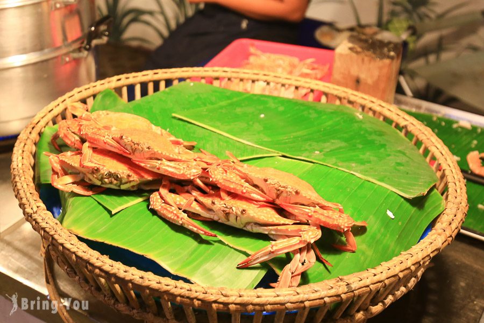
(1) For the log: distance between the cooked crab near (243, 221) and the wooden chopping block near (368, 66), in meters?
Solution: ~0.417m
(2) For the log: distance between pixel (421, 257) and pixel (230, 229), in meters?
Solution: ~0.228m
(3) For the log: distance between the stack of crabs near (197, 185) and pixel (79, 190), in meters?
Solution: ~0.150m
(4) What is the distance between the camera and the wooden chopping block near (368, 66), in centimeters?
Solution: ~115.0cm
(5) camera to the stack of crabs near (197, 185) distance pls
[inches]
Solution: ~36.0in
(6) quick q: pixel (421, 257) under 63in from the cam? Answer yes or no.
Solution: yes
